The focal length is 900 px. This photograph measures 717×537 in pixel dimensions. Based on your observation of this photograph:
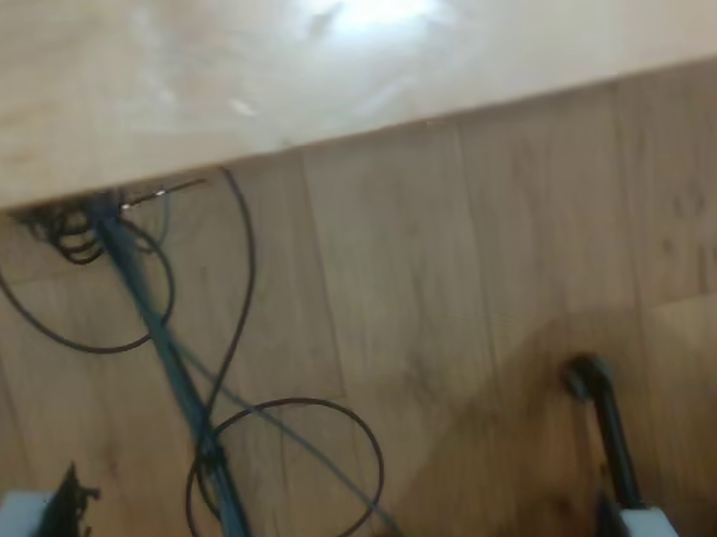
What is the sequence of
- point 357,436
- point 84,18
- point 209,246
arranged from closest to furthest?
1. point 84,18
2. point 209,246
3. point 357,436

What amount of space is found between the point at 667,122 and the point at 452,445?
0.474 metres

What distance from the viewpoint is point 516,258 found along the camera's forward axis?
1.111m

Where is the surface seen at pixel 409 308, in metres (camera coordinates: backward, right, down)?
(-1.100, 0.062, 0.049)

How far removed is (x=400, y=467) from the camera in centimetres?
113.8

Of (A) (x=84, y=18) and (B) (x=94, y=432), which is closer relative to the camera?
(A) (x=84, y=18)

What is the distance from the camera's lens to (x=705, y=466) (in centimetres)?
121.9

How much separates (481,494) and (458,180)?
16.00 inches

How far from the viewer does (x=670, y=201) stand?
3.708 feet

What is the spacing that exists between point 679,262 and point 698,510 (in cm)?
34.8

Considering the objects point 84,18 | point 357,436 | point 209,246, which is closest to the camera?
point 84,18

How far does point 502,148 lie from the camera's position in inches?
42.48

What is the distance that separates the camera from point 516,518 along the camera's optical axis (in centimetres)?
118.2

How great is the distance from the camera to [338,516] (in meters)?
1.138

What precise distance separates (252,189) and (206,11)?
72.6cm

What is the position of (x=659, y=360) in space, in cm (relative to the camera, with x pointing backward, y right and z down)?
(-117.4, 38.6, 11.9)

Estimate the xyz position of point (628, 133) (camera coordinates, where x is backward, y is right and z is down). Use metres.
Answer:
(-1.102, 0.324, -0.162)

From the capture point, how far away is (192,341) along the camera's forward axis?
1.055 meters

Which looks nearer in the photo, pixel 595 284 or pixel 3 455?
pixel 3 455

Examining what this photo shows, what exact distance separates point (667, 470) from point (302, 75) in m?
1.043

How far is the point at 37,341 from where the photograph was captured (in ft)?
3.358

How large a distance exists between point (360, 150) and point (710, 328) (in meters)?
0.512
